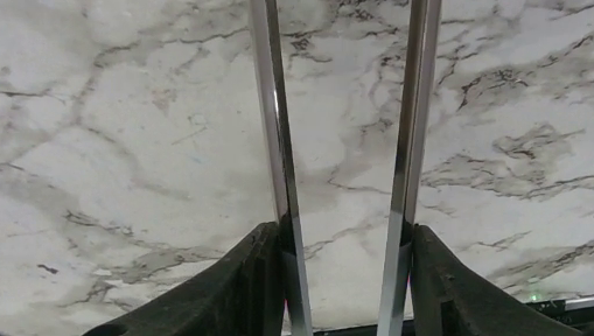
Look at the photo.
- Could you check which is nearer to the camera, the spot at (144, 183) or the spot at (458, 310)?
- the spot at (458, 310)
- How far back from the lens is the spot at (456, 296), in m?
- approximately 0.087 m
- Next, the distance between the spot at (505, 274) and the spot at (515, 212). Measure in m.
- approximately 0.050 m
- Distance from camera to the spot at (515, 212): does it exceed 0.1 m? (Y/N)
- Y
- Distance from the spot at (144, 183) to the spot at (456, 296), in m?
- approximately 0.169 m
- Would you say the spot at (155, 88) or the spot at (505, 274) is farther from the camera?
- the spot at (505, 274)
